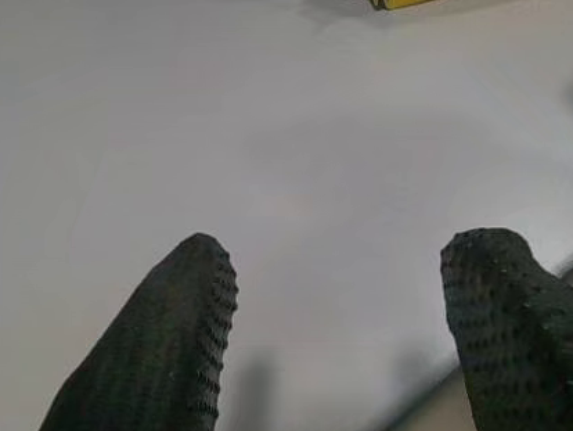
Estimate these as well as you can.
* **the spot at pixel <242, 205> depth from viewpoint:** 0.237 m
* **lens-to-spot at pixel <306, 227> distance:** 0.222 m
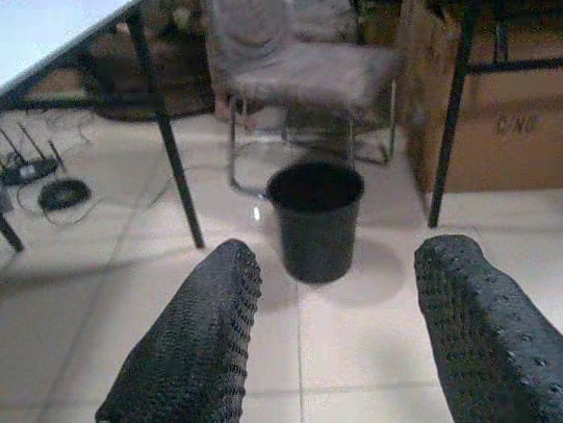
* **the spot at pixel <281, 18> depth from viewpoint:** 1.381 m
* **lens-to-spot at pixel <0, 215> distance:** 1.283 m
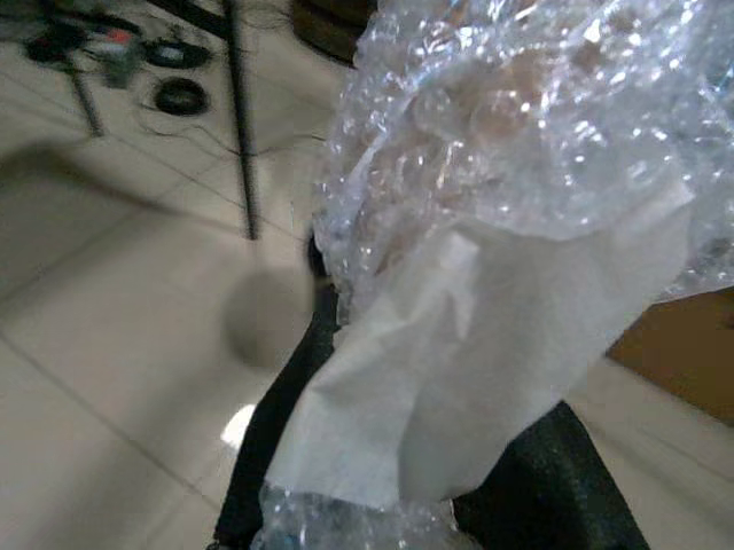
* **the spot at pixel <29, 291> depth from viewpoint:** 0.923 m
* **lens-to-spot at pixel <689, 494> distance:** 0.819 m
